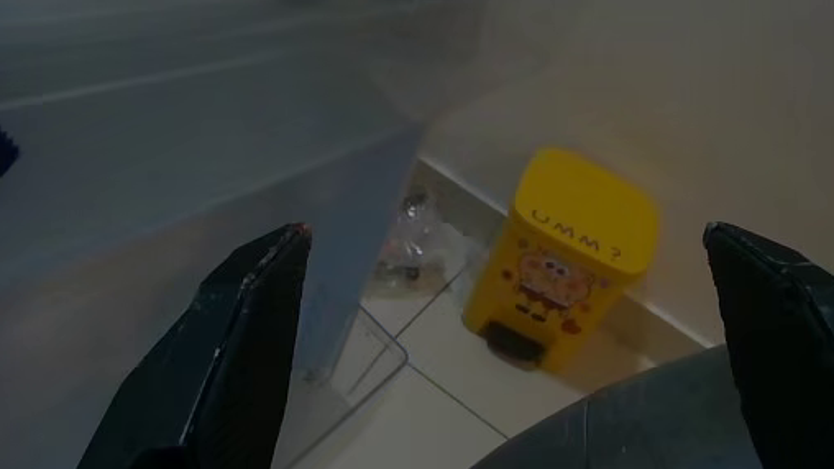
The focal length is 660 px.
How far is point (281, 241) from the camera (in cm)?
10.2
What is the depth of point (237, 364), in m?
0.08
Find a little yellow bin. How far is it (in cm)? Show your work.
Location: (577, 254)
Opposite edges: (500, 237), (625, 291)
Apparent size = sqrt((625 - 500)**2 + (291 - 237)**2) = 136 px
True size ~ 20.1 cm
Distance from the camera = focal length * true size / apparent size = 660 * 20.1 / 136 = 97.5 cm
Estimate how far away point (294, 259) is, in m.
0.10
